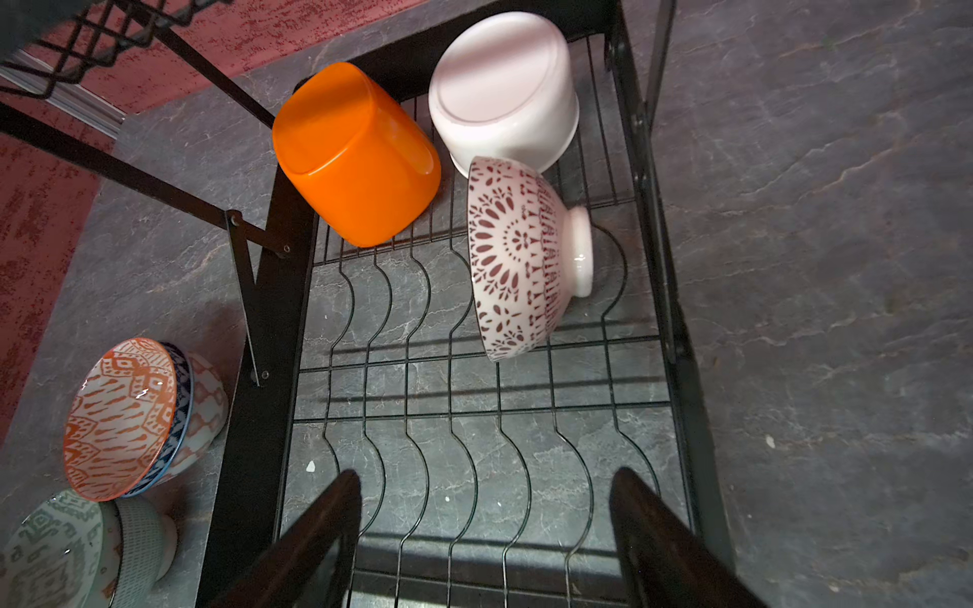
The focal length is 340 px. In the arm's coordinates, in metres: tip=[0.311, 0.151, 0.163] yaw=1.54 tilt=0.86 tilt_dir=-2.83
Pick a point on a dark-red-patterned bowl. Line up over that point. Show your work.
Dark-red-patterned bowl: at (513, 257)
Going straight down, the gripper lands at: (559, 449)
Error right in the image ≈ 0.002 m
Error up in the image ≈ 0.083 m
Image right, in the arm's axes = (cos(yaw), sin(yaw)) = (cos(1.54), sin(1.54)) = (0.031, 1.000)
Image up, in the arm's axes = (-sin(yaw), cos(yaw)) = (-1.000, 0.031)
Move = error right × image right + error up × image up = 0.002 × (0.031, 1.000) + 0.083 × (-1.000, 0.031) = (-0.083, 0.005) m
Goal = tip + move = (0.311, 0.151) + (-0.083, 0.005) = (0.228, 0.156) m
Distance to move = √((-0.083)² + 0.005²) = 0.083 m
Lined up before the move (within 0.02 m)? 0.083 ≥ 0.02, so no
